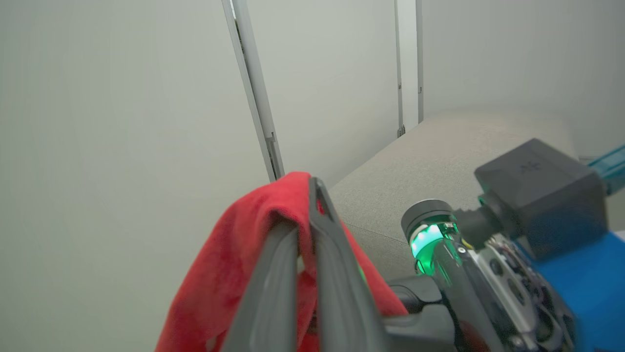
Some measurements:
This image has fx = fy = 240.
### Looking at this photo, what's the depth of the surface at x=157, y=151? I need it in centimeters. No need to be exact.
~55 cm

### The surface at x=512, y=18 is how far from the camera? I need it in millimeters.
~976 mm

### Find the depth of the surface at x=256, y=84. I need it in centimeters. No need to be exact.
~74 cm

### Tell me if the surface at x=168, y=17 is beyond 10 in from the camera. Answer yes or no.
yes

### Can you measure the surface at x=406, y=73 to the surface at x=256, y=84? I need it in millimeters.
~1008 mm

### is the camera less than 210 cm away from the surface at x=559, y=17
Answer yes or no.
yes

